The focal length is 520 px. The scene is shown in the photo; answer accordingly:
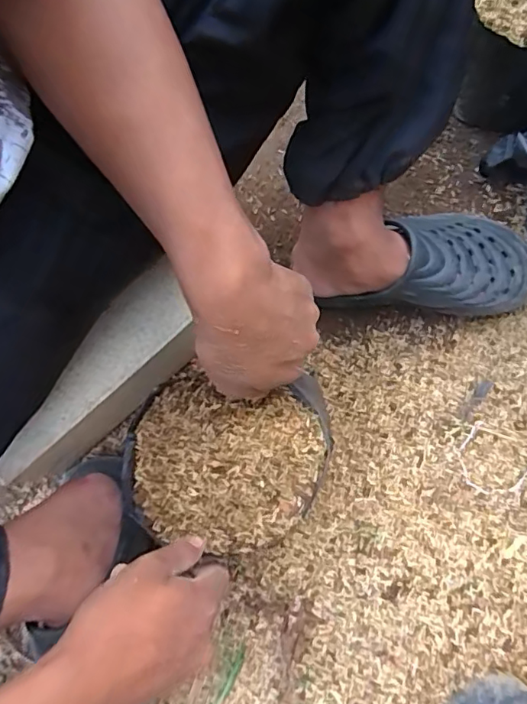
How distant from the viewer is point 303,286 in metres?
0.384

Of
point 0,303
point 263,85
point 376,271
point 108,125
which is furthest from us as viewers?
point 376,271

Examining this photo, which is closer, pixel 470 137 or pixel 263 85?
pixel 263 85

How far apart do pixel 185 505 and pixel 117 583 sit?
0.075 m

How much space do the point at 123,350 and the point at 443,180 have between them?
1.343 ft

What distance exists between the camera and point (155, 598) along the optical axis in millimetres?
386

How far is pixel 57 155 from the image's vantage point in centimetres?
32.7

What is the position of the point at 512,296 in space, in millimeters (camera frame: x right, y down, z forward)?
(268, -61, 509)

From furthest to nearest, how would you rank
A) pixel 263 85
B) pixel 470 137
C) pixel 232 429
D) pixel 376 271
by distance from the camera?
1. pixel 470 137
2. pixel 376 271
3. pixel 232 429
4. pixel 263 85

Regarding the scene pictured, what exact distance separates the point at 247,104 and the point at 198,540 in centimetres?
34.2

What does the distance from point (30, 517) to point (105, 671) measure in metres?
0.208

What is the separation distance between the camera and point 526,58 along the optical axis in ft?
1.408

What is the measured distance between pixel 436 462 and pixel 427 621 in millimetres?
138

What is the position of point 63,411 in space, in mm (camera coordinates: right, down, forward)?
(-174, 46, 536)

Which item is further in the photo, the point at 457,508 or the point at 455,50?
the point at 457,508

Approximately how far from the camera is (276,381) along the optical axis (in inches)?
15.07

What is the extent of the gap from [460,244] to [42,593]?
1.613 feet

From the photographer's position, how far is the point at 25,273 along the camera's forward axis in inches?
14.65

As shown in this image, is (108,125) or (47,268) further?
(47,268)

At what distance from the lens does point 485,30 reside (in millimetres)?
435

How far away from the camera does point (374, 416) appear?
0.566 m

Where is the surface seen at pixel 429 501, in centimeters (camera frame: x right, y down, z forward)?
(16.8, 14.0, 51.0)

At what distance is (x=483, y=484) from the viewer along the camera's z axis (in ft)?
1.661
